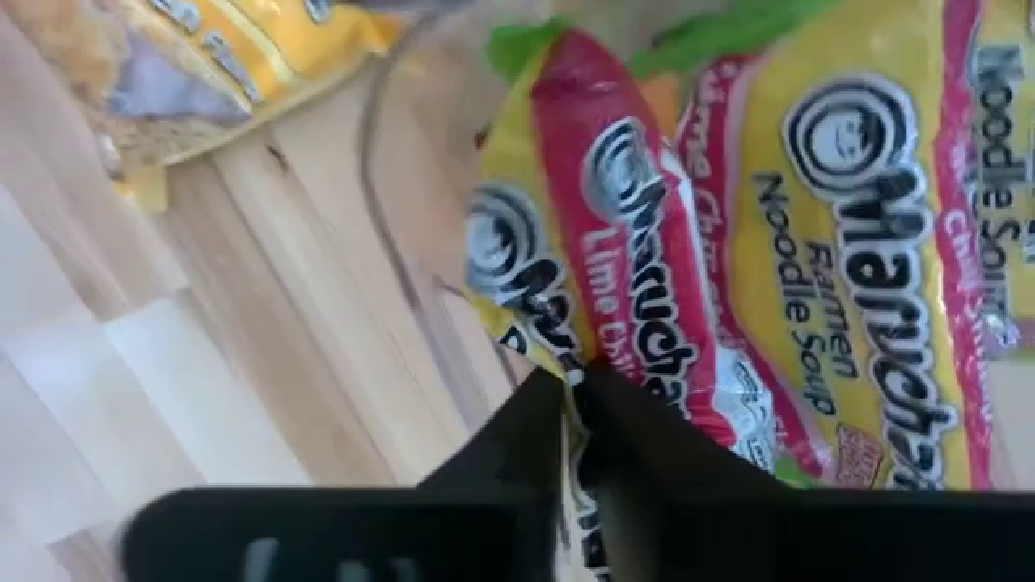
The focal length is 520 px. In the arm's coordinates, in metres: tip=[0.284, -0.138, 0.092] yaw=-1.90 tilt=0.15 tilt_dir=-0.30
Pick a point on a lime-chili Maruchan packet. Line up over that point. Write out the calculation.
Lime-chili Maruchan packet: pixel (649, 243)
Where the gripper would land: (552, 287)
Offset right in the image ≈ 0.012 m
Offset up in the image ≈ 0.030 m
Image right, in the arm's axes = (cos(yaw), sin(yaw)) = (cos(-1.90), sin(-1.90)) = (-0.323, -0.946)
Image up, in the arm's axes = (-sin(yaw), cos(yaw)) = (0.946, -0.323)
Move = offset right × image right + offset up × image up = 0.012 × (-0.323, -0.946) + 0.030 × (0.946, -0.323) = (0.025, -0.021) m
Goal = tip + move = (0.284, -0.138) + (0.025, -0.021) = (0.309, -0.159) m
Length of the move = √(0.025² + (-0.021)²) = 0.033 m
Lined up before moving (within 0.02 m)? 0.033 ≥ 0.02, so no
